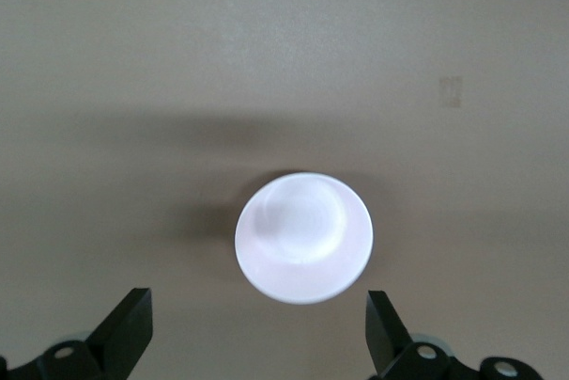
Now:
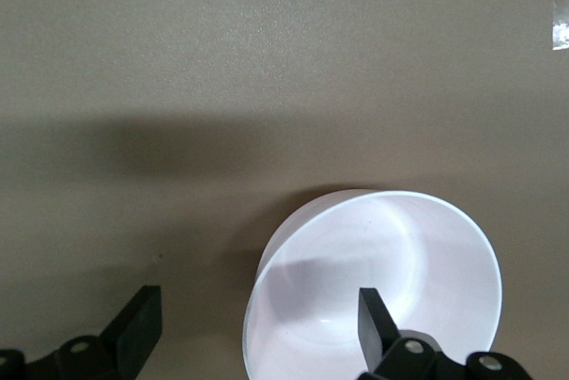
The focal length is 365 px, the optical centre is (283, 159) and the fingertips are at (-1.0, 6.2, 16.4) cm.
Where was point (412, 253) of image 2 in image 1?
[339, 214]
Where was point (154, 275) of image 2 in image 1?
[197, 203]
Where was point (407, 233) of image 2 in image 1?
[337, 204]
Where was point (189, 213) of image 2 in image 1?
[218, 173]
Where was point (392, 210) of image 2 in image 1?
[329, 187]
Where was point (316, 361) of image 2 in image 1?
[274, 264]
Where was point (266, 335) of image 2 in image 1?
[249, 242]
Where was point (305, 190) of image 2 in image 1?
[282, 169]
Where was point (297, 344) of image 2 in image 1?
[265, 253]
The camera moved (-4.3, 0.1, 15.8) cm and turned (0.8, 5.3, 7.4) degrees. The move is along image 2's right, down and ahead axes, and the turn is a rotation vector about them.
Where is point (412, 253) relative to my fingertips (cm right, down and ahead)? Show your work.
Match in image 1: (339, 214)
Lens distortion: small
Corrected for the turn = (339, 214) rotated by (-0.8, -5.3, -7.4) degrees = (312, 213)
Disparity in x = 312 - 412 = -100 px
Pixels from centre = 312 - 283 = 29 px
Depth = (focal length * move right - pixels from centre * move ahead) / disparity = (365 * (-4.3) - 29 * 15.8) / (-100) = (-1569.5 - 458.2) / (-100) = -2027.7 / (-100) = 20.3 cm
Right of the camera = (x - centre x) * depth / focal length = (412 - 283) * 20.3 / 365 = 7.2 cm
Down from the camera = (y - centre y) * depth / focal length = (253 - 159) * 20.3 / 365 = 5.2 cm
From the fingertips = (right, down, depth) - fingertips = (7.2, 5.2, 20.3) - (-1.0, 6.2, 16.4) = (8.2, -1.0, 3.9) cm
Between the fingers? no
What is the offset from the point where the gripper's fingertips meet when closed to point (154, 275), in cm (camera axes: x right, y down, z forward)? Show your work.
Match in image 1: (197, 203)
Lens distortion: small
Corrected for the turn = (197, 203) rotated by (-0.8, -5.3, -7.4) degrees = (167, 223)
Disparity in y = 223 - 275 = -52 px
Pixels from centre = 223 - 159 = 64 px
Depth = (focal length * move down - pixels from centre * move ahead) / disparity = (365 * 0.1 - 64 * 15.8) / (-52) = (36.5 - 1011.2) / (-52) = -974.7 / (-52) = 18.7 cm
Right of the camera = (x - centre x) * depth / focal length = (154 - 283) * 18.7 / 365 = -6.6 cm
Down from the camera = (y - centre y) * depth / focal length = (275 - 159) * 18.7 / 365 = 5.9 cm
From the fingertips = (right, down, depth) - fingertips = (-6.6, 5.9, 18.7) - (-1.0, 6.2, 16.4) = (-5.6, -0.3, 2.3) cm
Between the fingers? no
